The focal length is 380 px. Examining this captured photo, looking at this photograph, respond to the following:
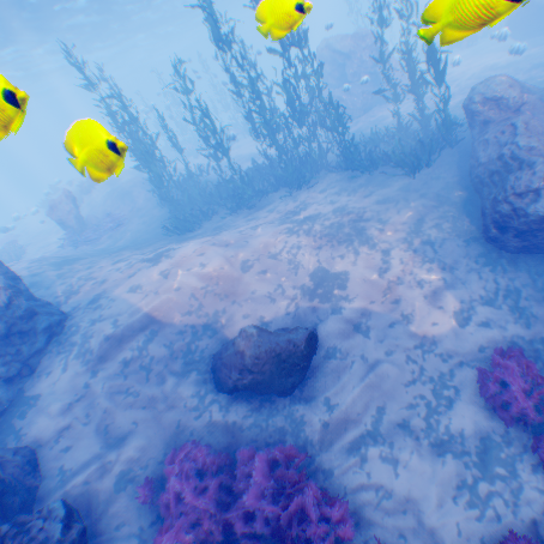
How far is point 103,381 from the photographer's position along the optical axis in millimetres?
9139

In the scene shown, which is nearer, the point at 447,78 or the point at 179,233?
the point at 179,233

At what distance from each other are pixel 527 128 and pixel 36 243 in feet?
101

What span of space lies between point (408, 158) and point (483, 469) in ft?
31.3

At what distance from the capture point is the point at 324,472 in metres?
7.00

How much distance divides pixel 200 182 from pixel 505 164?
45.7 feet

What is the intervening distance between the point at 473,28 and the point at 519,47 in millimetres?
17594

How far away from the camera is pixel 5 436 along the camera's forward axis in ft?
28.7

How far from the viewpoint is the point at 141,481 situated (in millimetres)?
7631

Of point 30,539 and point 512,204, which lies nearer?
point 30,539

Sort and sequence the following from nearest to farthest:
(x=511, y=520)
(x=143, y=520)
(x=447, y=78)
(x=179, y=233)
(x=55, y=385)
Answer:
(x=511, y=520) → (x=143, y=520) → (x=55, y=385) → (x=179, y=233) → (x=447, y=78)

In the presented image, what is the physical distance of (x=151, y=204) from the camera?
68.9 feet

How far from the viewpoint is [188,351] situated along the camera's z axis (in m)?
9.38

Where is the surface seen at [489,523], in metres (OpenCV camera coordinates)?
(3.29, 3.77, 5.54)

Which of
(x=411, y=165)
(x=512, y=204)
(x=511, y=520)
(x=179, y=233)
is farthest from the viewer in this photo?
(x=179, y=233)

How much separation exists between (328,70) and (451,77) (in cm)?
770

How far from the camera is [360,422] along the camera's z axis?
735 cm

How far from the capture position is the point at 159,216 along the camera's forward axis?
19580mm

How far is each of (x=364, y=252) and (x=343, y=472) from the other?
211 inches

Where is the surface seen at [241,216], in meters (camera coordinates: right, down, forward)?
(-1.15, -2.27, 15.63)

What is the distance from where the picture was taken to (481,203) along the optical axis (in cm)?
939

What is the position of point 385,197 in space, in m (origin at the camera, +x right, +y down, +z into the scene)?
(3.62, -2.38, 11.74)

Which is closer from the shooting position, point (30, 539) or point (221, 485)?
point (30, 539)
